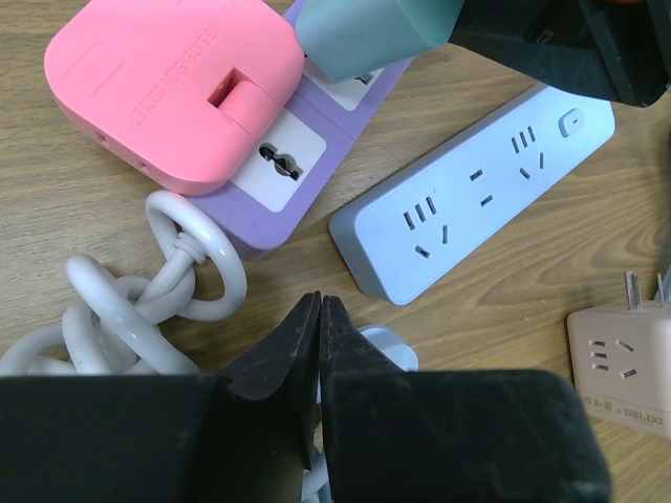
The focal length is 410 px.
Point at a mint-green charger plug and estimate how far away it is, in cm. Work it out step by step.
Position in the image: (350, 37)
Endpoints: (299, 40), (448, 40)
Apparent size = 448 - 299 = 149 px
Real size ≈ 4.7 cm
Distance = focal length · real size / apparent size = 410 · 4.7 / 149 = 12.9 cm
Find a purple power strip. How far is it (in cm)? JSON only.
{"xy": [257, 230], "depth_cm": 13.6}
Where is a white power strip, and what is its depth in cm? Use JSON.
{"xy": [399, 236], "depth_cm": 16.2}
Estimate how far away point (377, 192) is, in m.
0.166
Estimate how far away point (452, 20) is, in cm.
11.5
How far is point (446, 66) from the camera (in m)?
0.215
